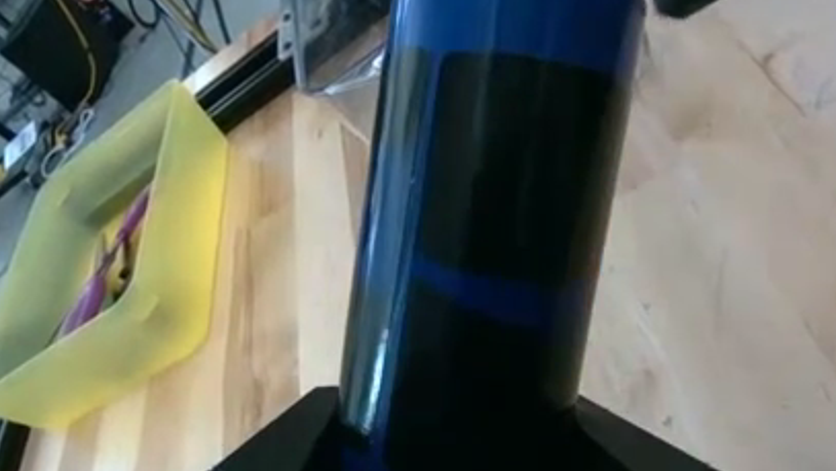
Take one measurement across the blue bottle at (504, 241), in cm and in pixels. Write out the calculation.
Physical span ≈ 3.1 cm
Opposite edges: (364, 220), (598, 256)
Span in pixels = √((598 - 364)² + (256 - 220)²) = 237 px
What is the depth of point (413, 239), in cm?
8.3
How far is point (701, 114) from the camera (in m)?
0.294
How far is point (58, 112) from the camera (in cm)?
436.9
